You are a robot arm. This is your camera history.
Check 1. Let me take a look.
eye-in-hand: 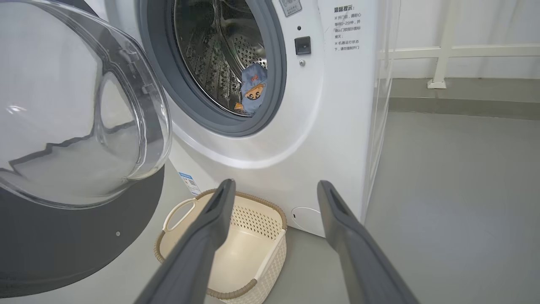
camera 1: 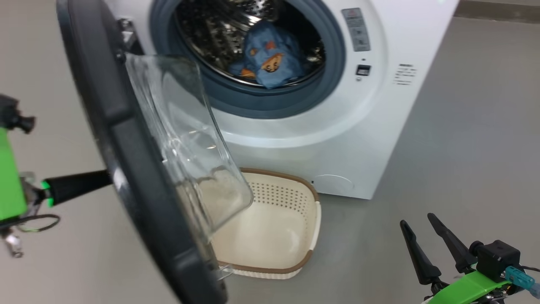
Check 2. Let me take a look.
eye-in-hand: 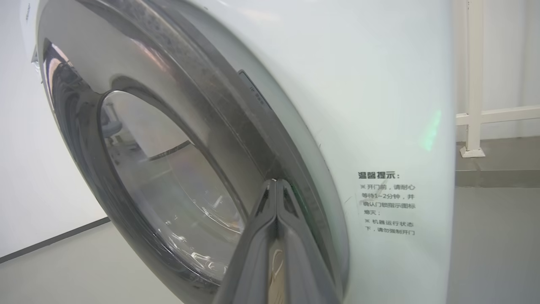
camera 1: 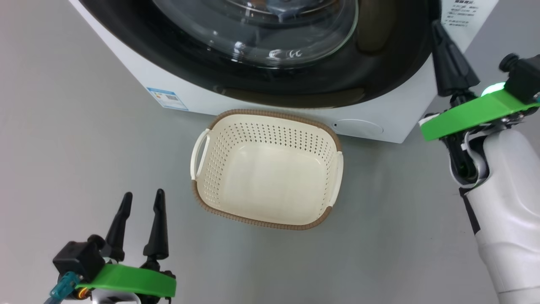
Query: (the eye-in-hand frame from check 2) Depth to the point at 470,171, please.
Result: approximately 64.7 cm
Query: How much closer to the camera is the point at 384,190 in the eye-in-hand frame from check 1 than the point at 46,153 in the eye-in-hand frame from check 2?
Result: 62.4 cm
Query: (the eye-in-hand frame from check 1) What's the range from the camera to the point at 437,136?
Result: approximately 71.5 cm
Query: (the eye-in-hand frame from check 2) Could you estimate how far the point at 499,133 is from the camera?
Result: approximately 67.2 cm
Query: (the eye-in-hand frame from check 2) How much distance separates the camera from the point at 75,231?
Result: approximately 133.2 cm
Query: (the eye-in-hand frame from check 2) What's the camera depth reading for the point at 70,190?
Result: approximately 129.1 cm
